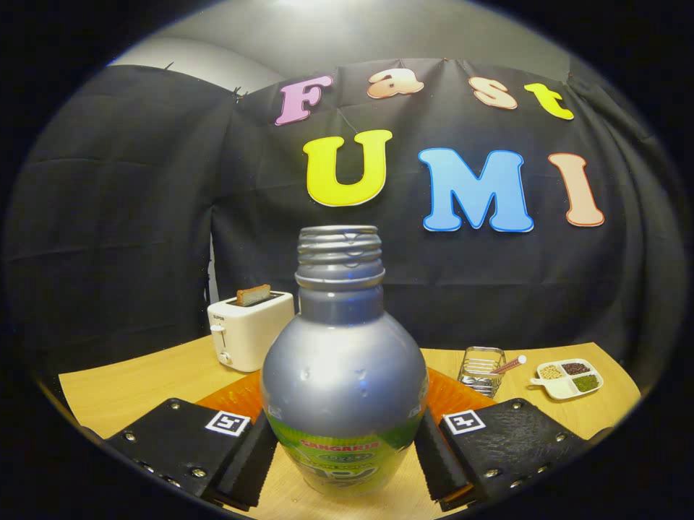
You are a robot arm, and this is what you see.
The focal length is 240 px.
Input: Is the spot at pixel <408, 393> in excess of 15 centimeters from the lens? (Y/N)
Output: N
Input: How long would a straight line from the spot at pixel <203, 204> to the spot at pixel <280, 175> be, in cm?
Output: Approximately 46.6 centimeters.
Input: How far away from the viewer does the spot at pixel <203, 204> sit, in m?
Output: 0.944 meters from the camera.
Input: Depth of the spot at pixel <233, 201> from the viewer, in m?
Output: I'd estimate 0.877 meters.
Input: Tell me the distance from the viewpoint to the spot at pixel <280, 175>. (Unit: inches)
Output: Estimated at 30.8 inches.
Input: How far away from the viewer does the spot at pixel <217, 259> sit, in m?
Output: It's about 0.915 meters away.
